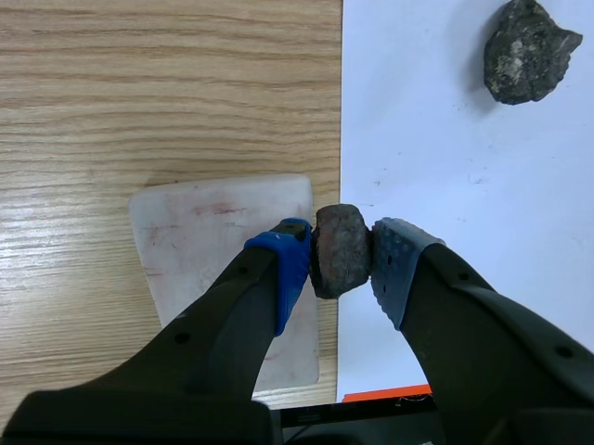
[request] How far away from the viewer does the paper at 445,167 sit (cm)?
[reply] Somewhere near 13.8cm.
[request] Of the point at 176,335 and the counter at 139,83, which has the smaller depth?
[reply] I'd say the point at 176,335.
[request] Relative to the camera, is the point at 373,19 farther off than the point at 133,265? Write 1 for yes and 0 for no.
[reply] 0
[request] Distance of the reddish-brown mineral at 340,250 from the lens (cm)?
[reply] Somewhere near 12.9cm.
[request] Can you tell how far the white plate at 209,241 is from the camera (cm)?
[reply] Looks like 12.8cm.
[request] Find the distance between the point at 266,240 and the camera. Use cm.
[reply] Looks like 11.5cm.
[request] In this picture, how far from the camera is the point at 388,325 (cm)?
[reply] Depth: 17.1cm.
